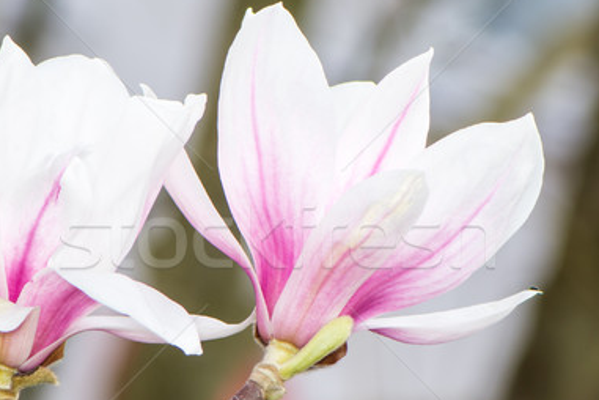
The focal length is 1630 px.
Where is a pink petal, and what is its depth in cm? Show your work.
Pixel: (275, 140)
Edge pixels: (272, 8), (272, 304)
Span in the image = 304 − 8 = 296 px
Physical span ≈ 7.6 cm
Distance = focal length × physical span ÷ span in the image = 1630 × 7.6 ÷ 296 = 41.9 cm
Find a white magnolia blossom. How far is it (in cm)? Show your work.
Pixel: (40, 205)
Edge pixels: (2, 44), (74, 331)
Span in the image = √((74 − 2)² + (331 − 44)²) = 296 px
Physical span ≈ 7.5 cm
Distance = focal length × physical span ÷ span in the image = 1630 × 7.5 ÷ 296 = 41.3 cm
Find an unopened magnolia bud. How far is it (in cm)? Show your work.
Pixel: (318, 347)
Edge pixels: (280, 375), (351, 320)
Span in the image = √((351 − 280)² + (375 − 320)²) = 90 px
Physical span ≈ 2.4 cm
Distance = focal length × physical span ÷ span in the image = 1630 × 2.4 ÷ 90 = 43.5 cm
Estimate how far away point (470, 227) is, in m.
0.415
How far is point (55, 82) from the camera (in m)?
0.419
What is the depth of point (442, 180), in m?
0.414
